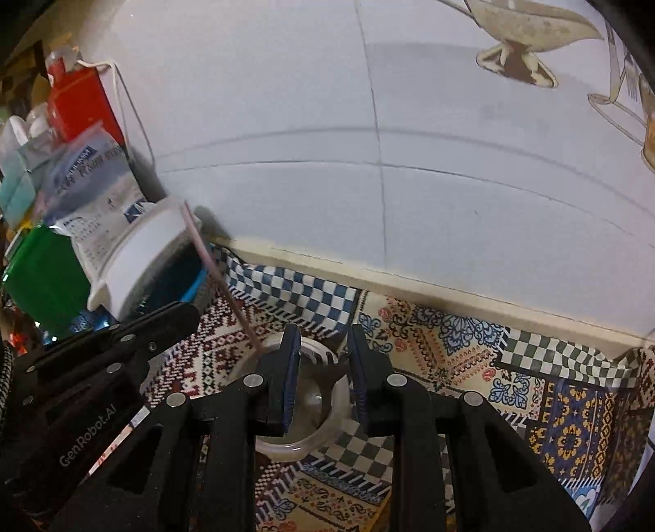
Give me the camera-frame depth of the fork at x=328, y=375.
The camera is 16.7 centimeters from the fork at x=328, y=375.
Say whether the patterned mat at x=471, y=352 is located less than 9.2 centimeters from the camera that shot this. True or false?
false
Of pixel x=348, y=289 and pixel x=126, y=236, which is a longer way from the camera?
The more distant is pixel x=348, y=289.
